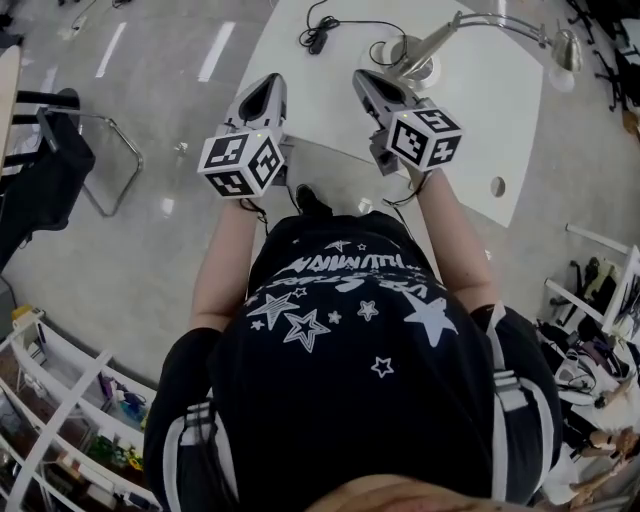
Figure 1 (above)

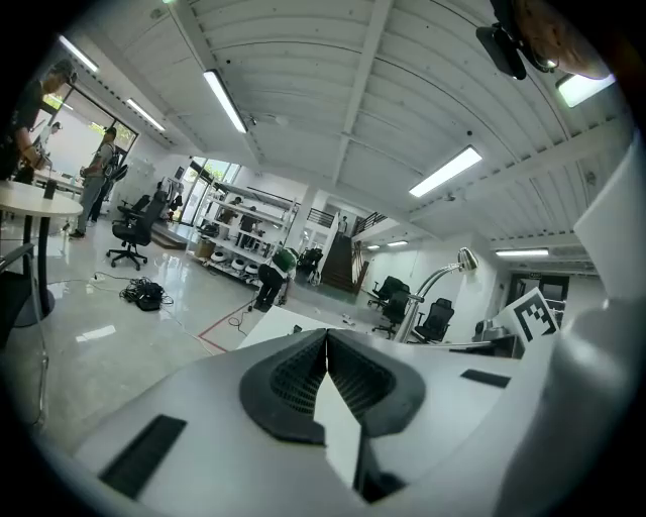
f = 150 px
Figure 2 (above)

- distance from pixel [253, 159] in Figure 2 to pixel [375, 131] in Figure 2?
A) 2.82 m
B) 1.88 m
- A)
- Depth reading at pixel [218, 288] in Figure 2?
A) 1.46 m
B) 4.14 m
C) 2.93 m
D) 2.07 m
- D)
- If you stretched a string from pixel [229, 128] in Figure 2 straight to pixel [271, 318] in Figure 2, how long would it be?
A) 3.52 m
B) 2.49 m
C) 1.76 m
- A)
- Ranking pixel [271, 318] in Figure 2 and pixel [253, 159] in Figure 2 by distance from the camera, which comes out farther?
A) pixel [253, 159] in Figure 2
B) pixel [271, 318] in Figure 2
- A)
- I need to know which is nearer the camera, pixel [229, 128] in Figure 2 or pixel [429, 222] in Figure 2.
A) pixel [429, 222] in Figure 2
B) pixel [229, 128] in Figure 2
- B)
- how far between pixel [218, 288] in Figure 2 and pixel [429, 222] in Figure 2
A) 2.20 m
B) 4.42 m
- B)
